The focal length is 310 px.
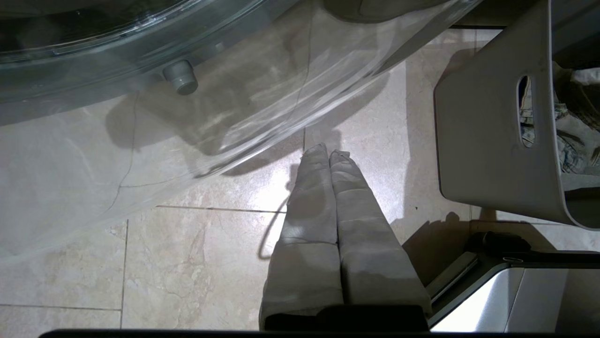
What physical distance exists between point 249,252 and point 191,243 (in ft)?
0.375

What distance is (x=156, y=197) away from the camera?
60.5cm

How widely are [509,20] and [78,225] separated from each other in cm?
93.2

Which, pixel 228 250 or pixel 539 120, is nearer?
pixel 539 120

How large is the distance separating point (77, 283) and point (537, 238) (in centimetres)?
92.2

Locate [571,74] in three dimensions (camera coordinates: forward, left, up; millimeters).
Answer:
(536, -481, 173)

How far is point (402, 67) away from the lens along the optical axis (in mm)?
614

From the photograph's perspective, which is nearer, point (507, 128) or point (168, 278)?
point (507, 128)

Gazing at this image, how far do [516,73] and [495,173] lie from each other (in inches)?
5.06

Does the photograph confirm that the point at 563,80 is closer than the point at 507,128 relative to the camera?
No

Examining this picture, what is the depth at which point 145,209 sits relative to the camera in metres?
0.604

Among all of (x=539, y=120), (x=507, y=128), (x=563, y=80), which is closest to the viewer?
(x=539, y=120)

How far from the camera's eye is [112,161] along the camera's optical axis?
1.991ft

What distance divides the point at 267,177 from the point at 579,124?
0.564 metres

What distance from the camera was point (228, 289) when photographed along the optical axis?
59.9 cm

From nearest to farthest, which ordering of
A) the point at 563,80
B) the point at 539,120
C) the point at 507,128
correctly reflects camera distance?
1. the point at 539,120
2. the point at 507,128
3. the point at 563,80

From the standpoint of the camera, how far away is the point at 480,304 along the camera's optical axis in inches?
13.88

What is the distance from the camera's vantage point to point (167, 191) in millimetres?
605

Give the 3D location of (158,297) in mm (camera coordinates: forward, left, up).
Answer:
(599, 279, -246)

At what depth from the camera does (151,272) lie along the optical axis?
601 millimetres

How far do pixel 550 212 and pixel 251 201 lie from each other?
1.508 feet

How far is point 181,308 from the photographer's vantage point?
59.8cm

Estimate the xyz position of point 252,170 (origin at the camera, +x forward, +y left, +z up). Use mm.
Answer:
(606, 93, 3)
